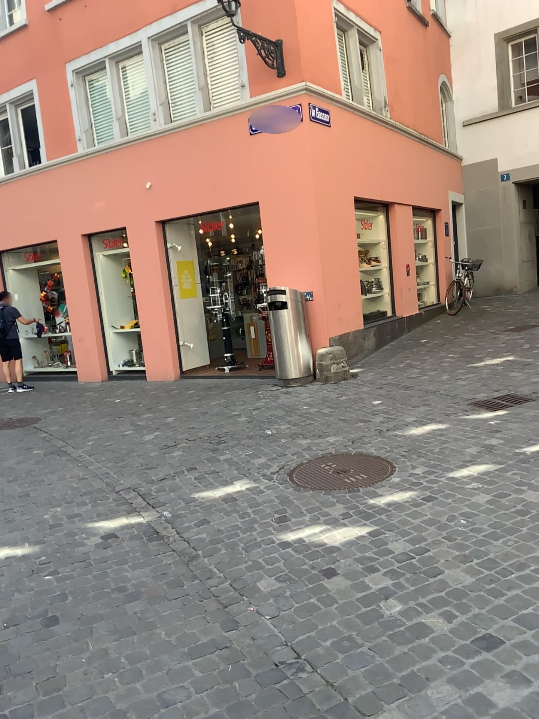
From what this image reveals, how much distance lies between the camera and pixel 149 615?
2.61 metres

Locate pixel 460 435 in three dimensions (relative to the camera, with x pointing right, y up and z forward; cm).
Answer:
(145, -60, 457)

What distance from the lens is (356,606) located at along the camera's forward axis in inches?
98.3

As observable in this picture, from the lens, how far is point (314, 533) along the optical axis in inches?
129

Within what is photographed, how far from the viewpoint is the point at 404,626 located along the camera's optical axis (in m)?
2.31

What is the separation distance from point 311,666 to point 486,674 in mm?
596

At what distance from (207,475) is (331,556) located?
1.75 metres

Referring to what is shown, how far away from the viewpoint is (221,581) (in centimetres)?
286

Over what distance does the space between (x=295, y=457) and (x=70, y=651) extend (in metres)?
2.56

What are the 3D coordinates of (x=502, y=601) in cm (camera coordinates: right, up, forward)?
(92, -97, 237)

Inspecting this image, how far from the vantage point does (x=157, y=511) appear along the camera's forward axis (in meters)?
3.90

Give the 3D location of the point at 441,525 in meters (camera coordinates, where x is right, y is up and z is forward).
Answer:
(0.89, -0.88, 3.12)

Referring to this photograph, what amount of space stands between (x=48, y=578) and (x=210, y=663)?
122cm

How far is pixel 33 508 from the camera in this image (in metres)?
4.18

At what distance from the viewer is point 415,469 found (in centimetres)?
403

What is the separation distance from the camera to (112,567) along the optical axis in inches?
123
